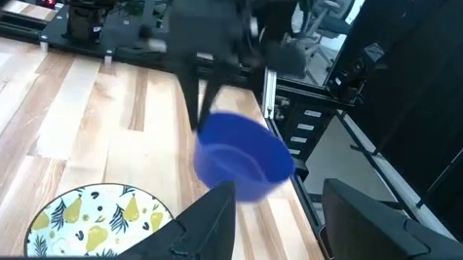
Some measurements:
| the patterned bowl at pixel (100, 218) vertical displacement from fingertip boresight, wrist camera | Down 12.6 cm. |
| sideways move to the patterned bowl at pixel (100, 218) | Left 16.4 cm. |
| fingers to the patterned bowl at pixel (100, 218) forward along the tool axis | 17.1 cm. |
